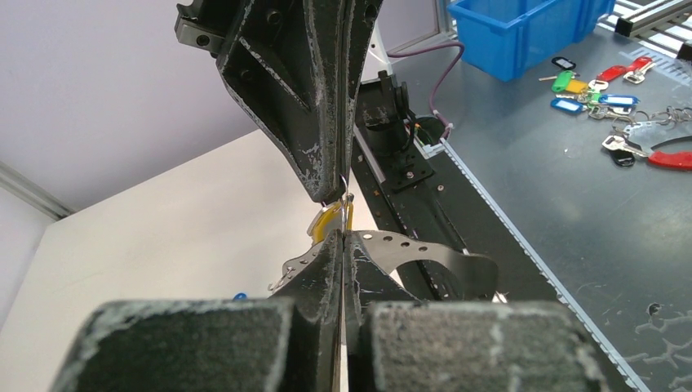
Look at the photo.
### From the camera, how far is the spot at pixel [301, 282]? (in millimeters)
approx. 90 millimeters

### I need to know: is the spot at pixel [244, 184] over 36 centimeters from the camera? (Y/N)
Y

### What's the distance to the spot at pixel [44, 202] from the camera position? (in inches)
approx. 32 inches

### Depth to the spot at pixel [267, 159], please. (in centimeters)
approx. 72 centimeters

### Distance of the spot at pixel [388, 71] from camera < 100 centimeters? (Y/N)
Y

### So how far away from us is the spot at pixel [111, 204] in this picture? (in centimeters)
approx. 79 centimeters

